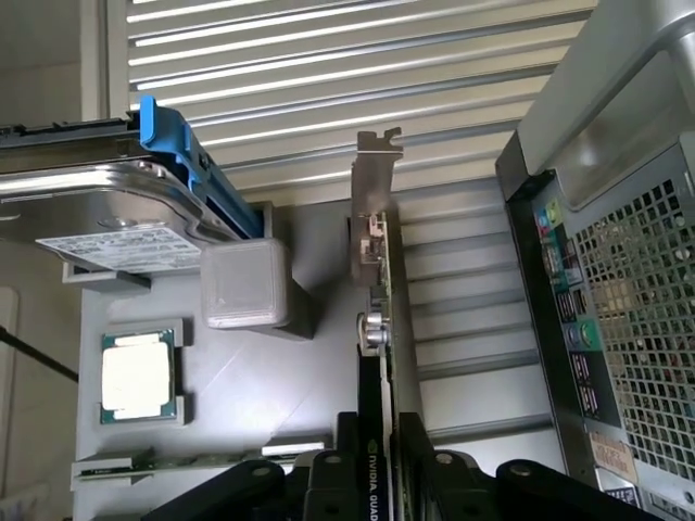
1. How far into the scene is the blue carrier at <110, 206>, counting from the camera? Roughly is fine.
Its depth is about 16 cm.
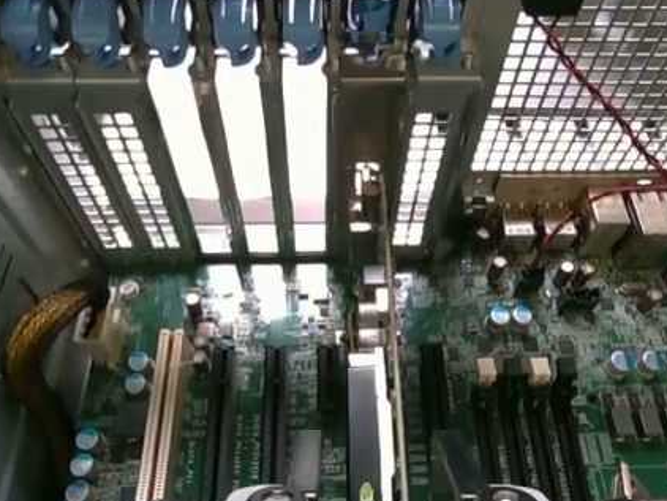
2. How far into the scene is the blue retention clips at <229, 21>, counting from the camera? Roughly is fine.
Its depth is about 18 cm.
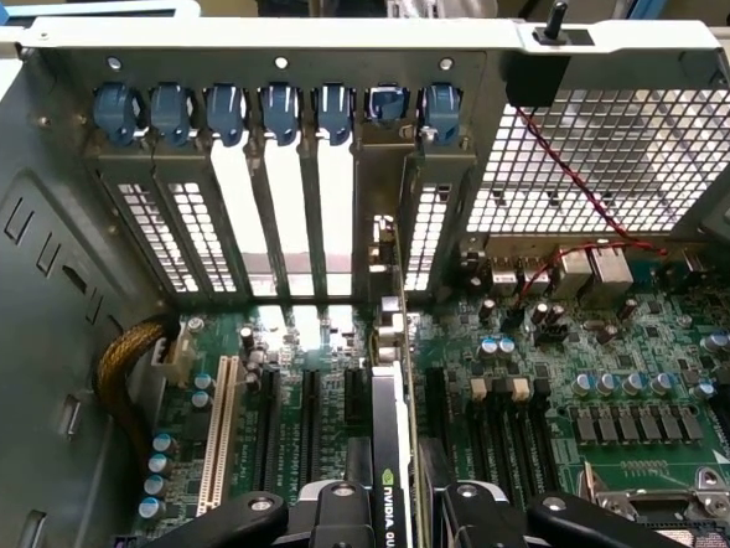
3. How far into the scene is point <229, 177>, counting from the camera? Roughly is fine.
Its depth is about 19 cm.
